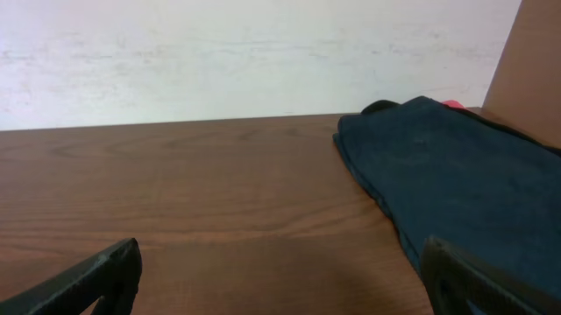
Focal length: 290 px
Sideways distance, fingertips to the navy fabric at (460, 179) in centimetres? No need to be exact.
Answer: right by 24
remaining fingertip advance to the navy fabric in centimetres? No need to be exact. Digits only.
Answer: 25
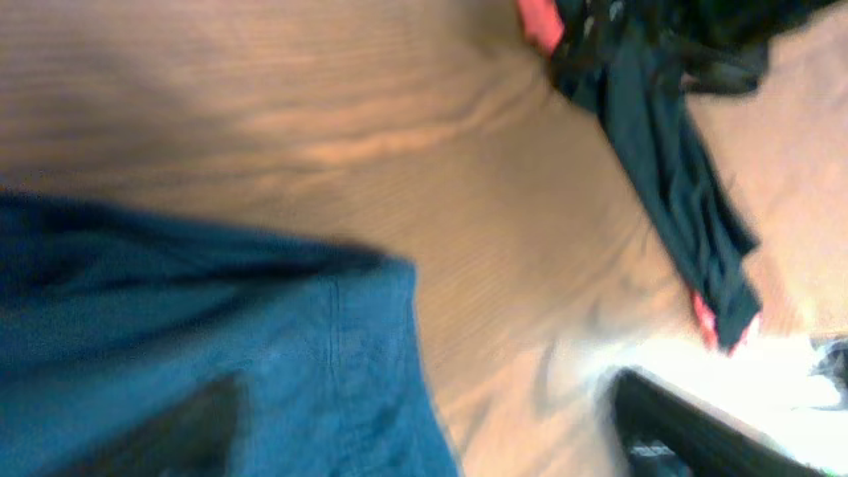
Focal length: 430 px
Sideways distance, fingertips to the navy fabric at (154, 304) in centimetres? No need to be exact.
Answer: left by 13
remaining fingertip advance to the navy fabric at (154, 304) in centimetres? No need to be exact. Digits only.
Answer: 10
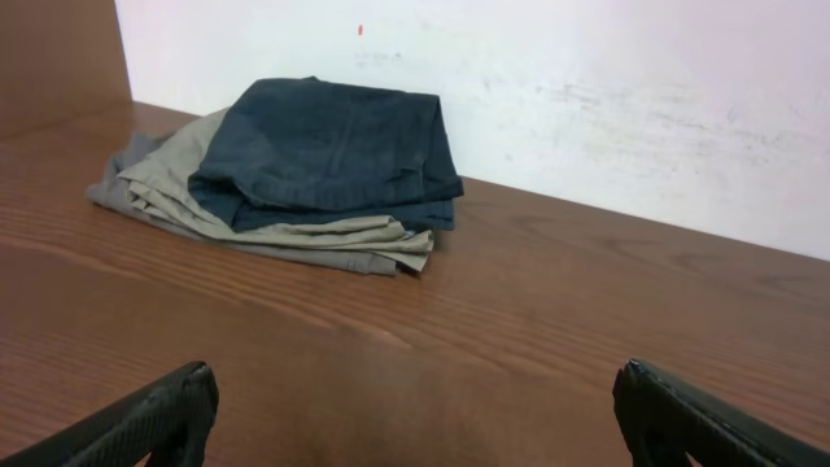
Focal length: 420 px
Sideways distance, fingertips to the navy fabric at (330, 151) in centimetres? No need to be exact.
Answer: left by 9
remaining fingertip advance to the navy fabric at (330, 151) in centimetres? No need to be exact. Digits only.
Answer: 35
